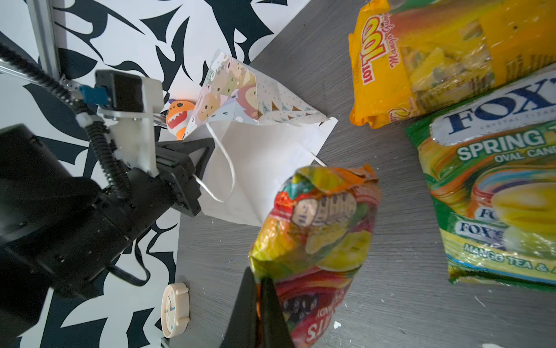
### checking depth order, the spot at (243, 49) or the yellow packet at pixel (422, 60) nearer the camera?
the yellow packet at pixel (422, 60)

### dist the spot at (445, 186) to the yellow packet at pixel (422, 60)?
roughly 108 mm

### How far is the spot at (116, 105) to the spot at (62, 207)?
roughly 87 mm

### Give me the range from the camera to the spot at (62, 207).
roughly 151 mm

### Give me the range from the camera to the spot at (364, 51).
roughly 221 mm

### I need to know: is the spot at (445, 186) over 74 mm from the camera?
yes

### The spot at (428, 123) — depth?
roughly 189 mm

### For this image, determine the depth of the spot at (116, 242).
roughly 178 mm

